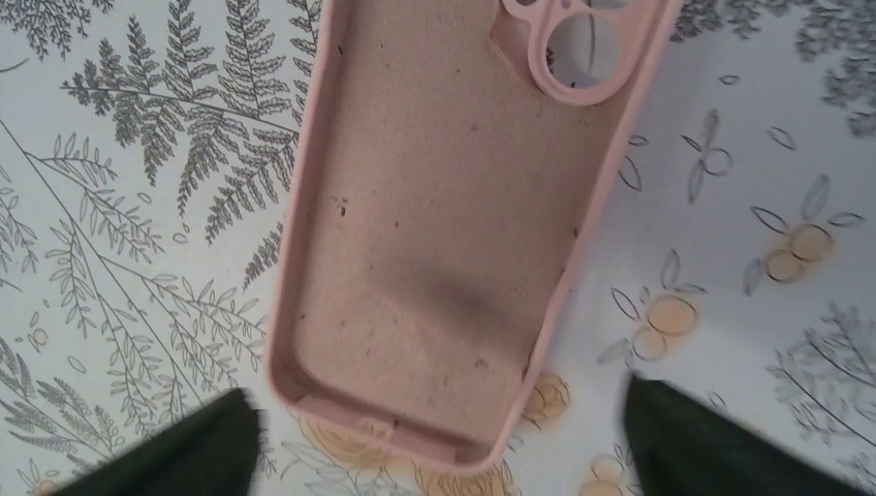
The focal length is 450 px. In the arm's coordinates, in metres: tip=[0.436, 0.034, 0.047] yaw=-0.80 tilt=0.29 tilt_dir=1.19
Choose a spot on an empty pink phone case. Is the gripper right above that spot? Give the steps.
Empty pink phone case: at (455, 227)
Going straight down, the gripper lands at: (466, 344)
Gap right in the image ≈ -0.003 m
Gap up in the image ≈ 0.035 m
Image right, in the arm's axes = (cos(yaw), sin(yaw)) = (cos(-0.80), sin(-0.80)) = (0.697, -0.717)
Image up, in the arm's axes = (-sin(yaw), cos(yaw)) = (0.717, 0.697)
Move = gap right * image right + gap up * image up = -0.003 * (0.697, -0.717) + 0.035 * (0.717, 0.697) = (0.023, 0.027) m
Target = tip + move = (0.436, 0.034) + (0.023, 0.027) = (0.459, 0.061) m
Length of the move = sqrt(0.023^2 + 0.027^2) = 0.035 m
Lined up (within 0.02 m)? 0.035 >= 0.02, so no
